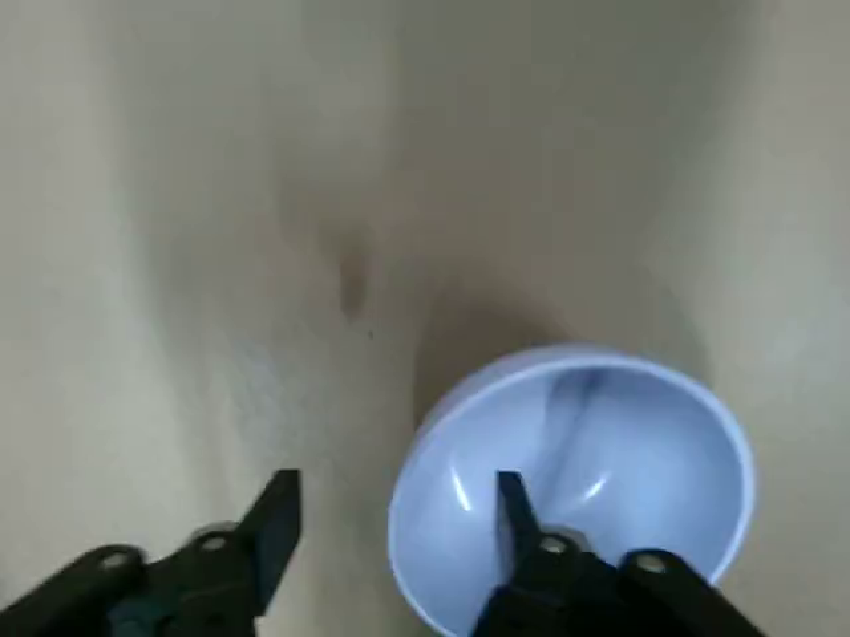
Q1. Along the viewing direction, how far away is the bowl at (630, 457)?
A1. 23.9 centimeters.

Q2. lateral offset of the bowl at (630, 457) from the gripper fingers?
A2. 10.1 centimeters to the right.

